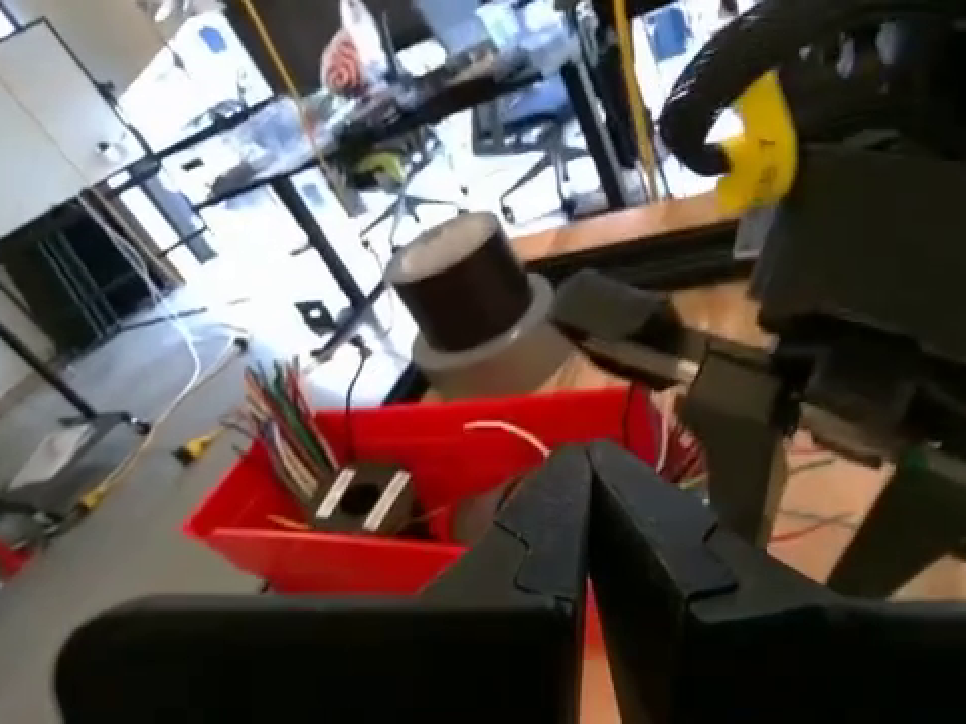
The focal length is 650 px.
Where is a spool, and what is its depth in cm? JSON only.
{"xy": [490, 350], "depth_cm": 52.7}
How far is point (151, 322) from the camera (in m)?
3.979
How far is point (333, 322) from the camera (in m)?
3.030
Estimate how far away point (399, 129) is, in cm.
206.5
